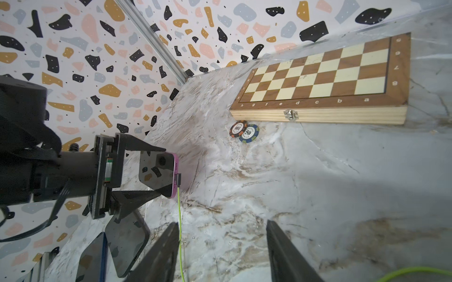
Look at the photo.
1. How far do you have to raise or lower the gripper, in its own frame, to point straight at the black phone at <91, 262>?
257 mm down in the tool frame.
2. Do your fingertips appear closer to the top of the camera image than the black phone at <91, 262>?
Yes.
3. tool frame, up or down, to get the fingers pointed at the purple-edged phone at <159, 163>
Move the gripper down.
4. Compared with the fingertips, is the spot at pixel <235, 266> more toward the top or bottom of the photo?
The spot at pixel <235, 266> is closer to the bottom edge than the fingertips.
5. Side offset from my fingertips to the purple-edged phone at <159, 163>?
118 mm left, more or less.
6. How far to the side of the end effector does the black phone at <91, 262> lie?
It comes to 262 mm left.
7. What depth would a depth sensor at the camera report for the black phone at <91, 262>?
It's 315 mm away.
